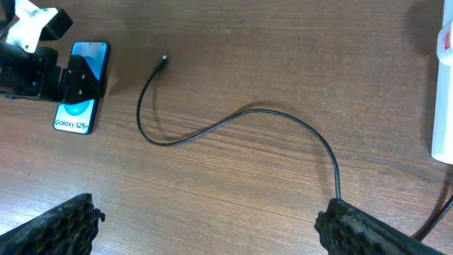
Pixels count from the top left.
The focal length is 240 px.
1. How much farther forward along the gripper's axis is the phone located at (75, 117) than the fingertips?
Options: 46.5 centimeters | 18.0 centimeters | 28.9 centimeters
28.9 centimeters
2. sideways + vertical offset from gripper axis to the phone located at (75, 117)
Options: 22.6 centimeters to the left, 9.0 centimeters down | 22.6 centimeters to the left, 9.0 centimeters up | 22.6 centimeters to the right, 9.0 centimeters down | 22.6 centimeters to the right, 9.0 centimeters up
22.6 centimeters to the left, 9.0 centimeters down
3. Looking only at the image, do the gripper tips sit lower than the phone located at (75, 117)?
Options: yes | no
yes
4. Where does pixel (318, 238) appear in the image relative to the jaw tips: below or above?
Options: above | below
below
